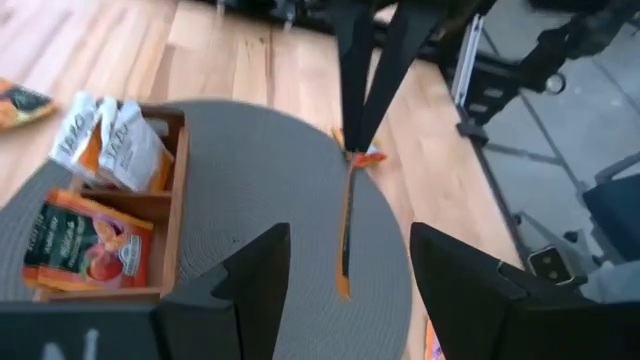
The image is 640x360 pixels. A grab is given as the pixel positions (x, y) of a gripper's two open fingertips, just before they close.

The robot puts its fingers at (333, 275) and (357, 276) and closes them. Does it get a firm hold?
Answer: No

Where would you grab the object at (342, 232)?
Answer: [[329, 226], [359, 233]]

